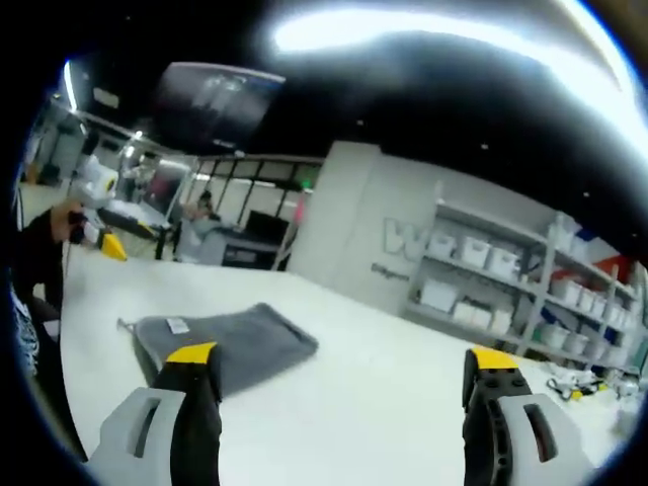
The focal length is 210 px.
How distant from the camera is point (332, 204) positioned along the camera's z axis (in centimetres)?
299.5

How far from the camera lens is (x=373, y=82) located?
1.799 meters

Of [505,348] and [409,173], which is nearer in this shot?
[505,348]

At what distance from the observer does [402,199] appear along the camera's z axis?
283.4 centimetres

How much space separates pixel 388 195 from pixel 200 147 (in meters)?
2.658

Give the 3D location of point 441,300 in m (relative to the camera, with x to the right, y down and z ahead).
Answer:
(1.165, 0.526, 2.168)

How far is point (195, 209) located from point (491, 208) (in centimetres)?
434.3

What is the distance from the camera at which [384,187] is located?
2936 mm

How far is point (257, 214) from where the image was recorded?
4.013m

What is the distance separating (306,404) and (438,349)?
0.624 metres

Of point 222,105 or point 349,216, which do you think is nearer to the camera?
point 222,105

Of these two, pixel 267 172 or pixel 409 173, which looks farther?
pixel 267 172

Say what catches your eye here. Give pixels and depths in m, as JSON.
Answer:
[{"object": "towel", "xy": [228, 344], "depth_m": 0.302}]

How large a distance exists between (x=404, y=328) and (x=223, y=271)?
2.641 feet

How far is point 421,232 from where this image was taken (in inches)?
105.88

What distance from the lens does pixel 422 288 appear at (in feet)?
7.454

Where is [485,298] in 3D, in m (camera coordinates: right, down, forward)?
(1.910, 0.582, 2.264)

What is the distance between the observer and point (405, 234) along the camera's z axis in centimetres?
276.3
